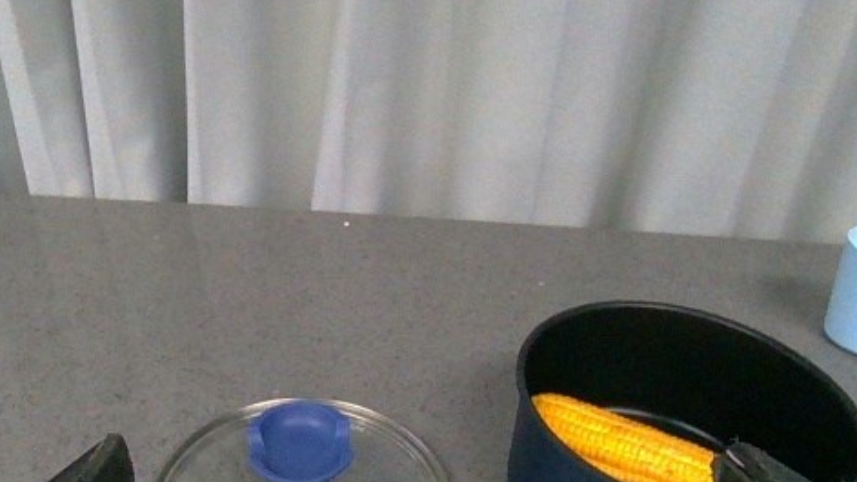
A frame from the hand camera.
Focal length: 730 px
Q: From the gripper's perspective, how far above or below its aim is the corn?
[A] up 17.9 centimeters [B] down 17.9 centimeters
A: B
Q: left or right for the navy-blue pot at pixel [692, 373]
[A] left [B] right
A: B
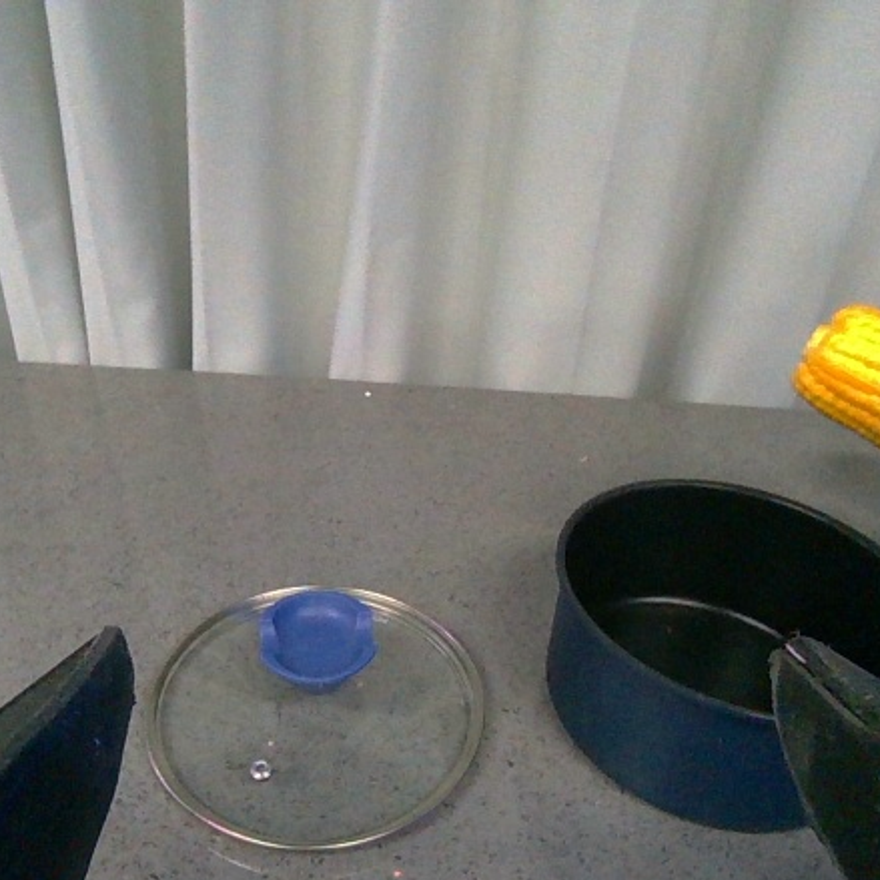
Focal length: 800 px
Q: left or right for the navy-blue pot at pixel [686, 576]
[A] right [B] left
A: A
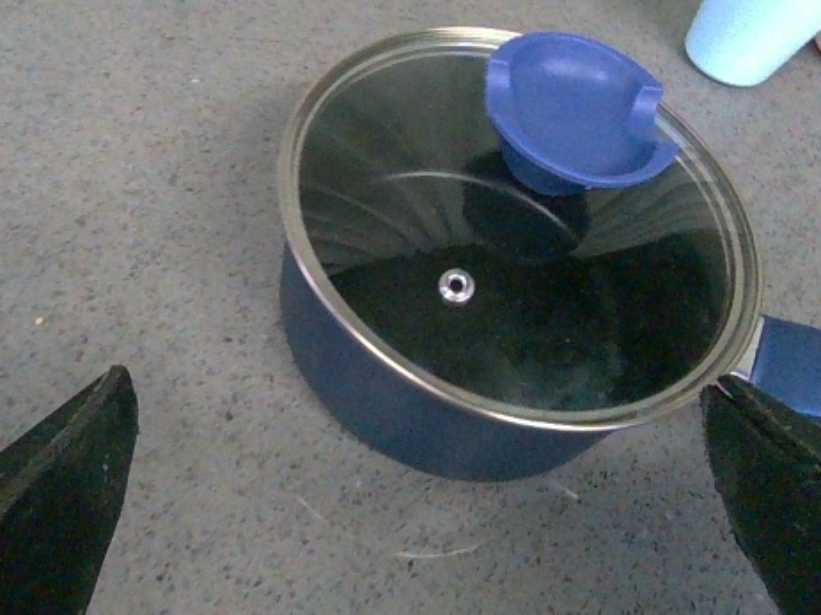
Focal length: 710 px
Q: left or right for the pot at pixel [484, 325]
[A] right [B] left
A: A
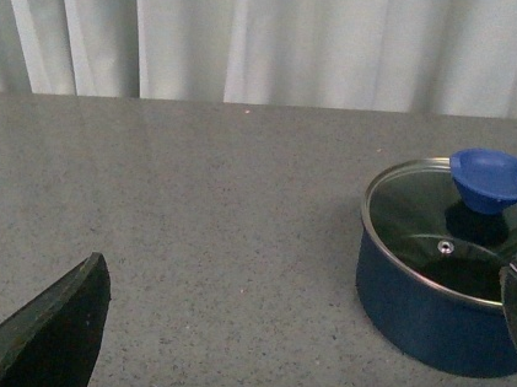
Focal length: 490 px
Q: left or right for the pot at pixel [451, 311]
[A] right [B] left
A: A
